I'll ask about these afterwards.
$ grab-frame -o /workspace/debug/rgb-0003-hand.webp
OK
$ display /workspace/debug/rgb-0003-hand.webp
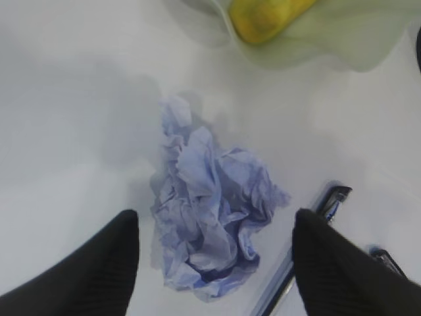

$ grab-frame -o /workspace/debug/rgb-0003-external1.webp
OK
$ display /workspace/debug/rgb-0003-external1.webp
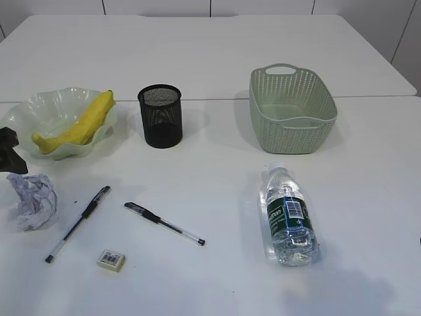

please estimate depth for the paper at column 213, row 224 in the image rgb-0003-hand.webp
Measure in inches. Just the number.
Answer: 6.0
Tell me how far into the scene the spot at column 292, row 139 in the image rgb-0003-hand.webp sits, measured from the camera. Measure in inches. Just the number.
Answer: 9.3
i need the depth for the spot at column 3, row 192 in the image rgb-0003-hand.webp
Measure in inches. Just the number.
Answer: 6.8
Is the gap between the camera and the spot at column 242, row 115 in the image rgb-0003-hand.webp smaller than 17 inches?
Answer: Yep
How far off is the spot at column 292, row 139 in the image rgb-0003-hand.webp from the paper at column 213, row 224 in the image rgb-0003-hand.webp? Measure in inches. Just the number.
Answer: 4.3
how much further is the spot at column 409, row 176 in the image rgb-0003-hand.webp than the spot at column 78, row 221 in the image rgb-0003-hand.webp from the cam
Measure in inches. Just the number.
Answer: 3.3
